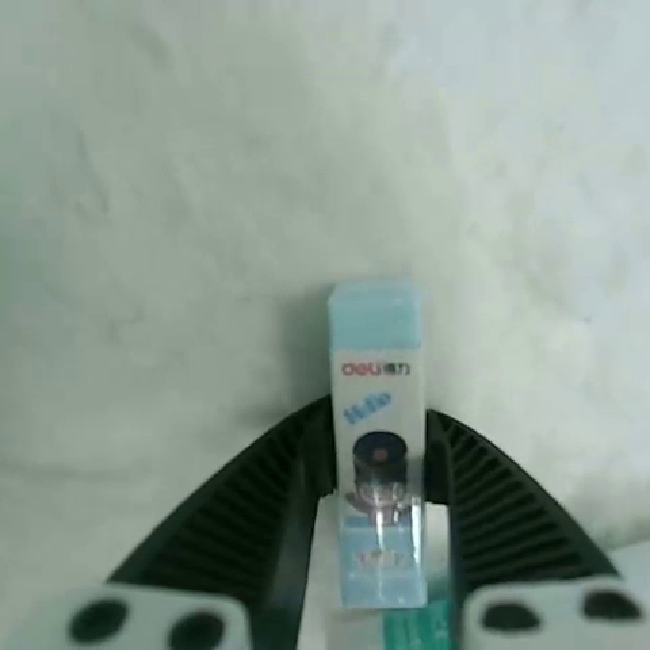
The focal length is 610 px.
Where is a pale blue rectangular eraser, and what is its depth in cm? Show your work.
Position in the image: (377, 314)
Endpoints: (329, 314), (421, 314)
Span in the image = 421 - 329 = 92 px
Real span ≈ 1.6 cm
Distance from the camera = focal length * real span / span in the image = 610 * 1.6 / 92 = 10.6 cm
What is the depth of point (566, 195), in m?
0.116
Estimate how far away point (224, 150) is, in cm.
11.4
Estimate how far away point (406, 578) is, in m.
0.120
